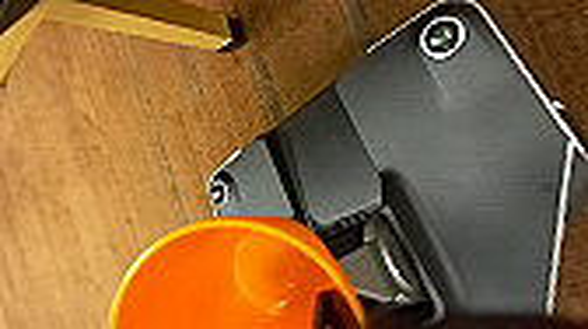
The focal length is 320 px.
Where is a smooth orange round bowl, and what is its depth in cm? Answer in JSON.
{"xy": [239, 271], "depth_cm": 16.8}
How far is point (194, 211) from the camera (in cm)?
123.6
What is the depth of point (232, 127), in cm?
106.0
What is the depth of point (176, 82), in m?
1.179
